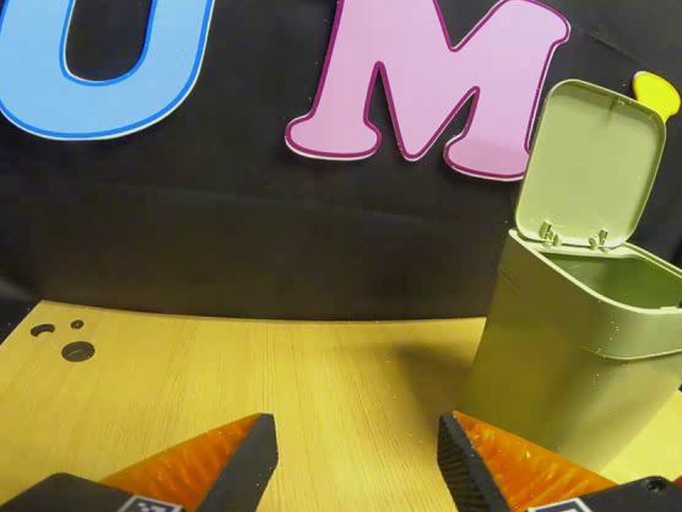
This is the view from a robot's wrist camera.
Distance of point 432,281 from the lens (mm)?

about 601 millimeters

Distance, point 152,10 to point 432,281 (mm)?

about 570 millimeters

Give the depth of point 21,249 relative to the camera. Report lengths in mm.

about 457 millimeters

